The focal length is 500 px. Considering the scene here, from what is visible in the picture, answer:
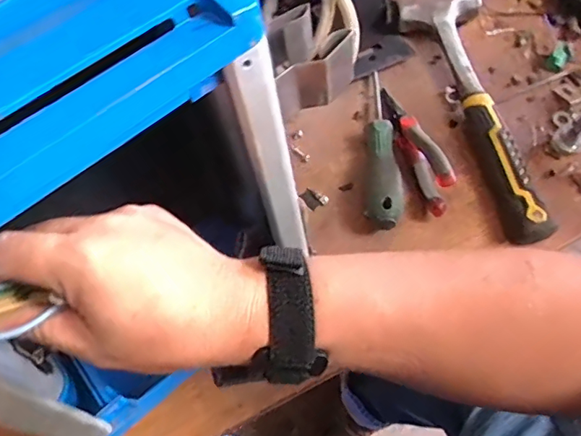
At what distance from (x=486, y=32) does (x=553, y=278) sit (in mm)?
394

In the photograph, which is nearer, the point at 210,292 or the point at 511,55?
the point at 210,292

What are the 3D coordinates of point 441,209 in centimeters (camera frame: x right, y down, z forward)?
(13.3, -0.7, 44.2)

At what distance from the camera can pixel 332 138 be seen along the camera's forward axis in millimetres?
502

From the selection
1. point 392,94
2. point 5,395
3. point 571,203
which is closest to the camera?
point 5,395

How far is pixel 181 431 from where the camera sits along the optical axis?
0.387 meters

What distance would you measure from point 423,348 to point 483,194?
0.816 feet

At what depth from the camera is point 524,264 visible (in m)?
0.258

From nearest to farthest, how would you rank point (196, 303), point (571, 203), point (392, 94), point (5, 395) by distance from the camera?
point (196, 303)
point (5, 395)
point (571, 203)
point (392, 94)

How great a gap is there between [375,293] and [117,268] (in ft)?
0.396

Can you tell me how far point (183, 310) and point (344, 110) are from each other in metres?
0.345

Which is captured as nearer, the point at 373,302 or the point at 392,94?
the point at 373,302

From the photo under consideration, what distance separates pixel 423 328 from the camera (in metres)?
0.242

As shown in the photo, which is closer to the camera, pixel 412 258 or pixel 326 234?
pixel 412 258

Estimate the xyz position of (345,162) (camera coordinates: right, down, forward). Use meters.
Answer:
(0.054, -0.054, 0.487)

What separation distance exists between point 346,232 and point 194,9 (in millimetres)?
277

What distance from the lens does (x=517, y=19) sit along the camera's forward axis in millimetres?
546

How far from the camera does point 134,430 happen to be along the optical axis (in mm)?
390

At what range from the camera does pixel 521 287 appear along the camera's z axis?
25.2cm

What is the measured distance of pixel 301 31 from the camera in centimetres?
29.4

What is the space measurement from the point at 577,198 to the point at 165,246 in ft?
1.273

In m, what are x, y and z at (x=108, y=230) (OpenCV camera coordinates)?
(-0.082, 0.006, 0.225)

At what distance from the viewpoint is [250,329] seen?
0.760 ft
